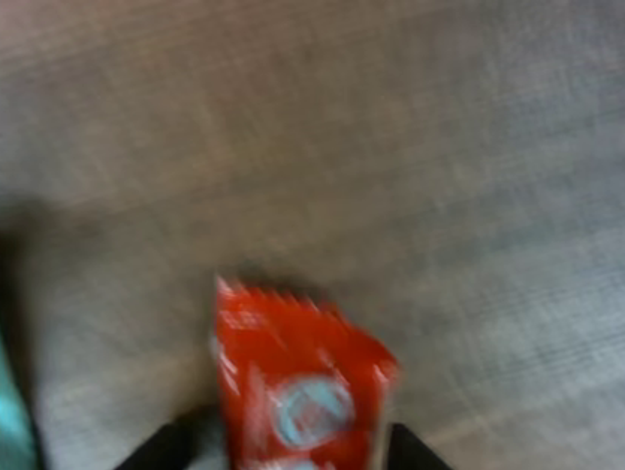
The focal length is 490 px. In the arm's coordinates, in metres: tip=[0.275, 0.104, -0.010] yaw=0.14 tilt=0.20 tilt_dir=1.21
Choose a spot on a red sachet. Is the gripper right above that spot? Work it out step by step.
Red sachet: at (307, 371)
Where the gripper would land: (282, 446)
Error right in the picture ≈ 0.004 m
Error up in the picture ≈ 0.020 m
Picture right, in the arm's axes = (cos(yaw), sin(yaw)) = (cos(0.14), sin(0.14)) = (0.990, 0.140)
Picture up, in the arm's axes = (-sin(yaw), cos(yaw)) = (-0.140, 0.990)
Move = error right * picture right + error up * picture up = 0.004 * (0.990, 0.140) + 0.020 * (-0.140, 0.990) = (0.001, 0.020) m
New position = tip + move = (0.275, 0.104) + (0.001, 0.020) = (0.276, 0.124) m
Distance to move = sqrt(0.001^2 + 0.020^2) = 0.02002 m
Lined up (within 0.02 m)? 0.02002 >= 0.02, so no
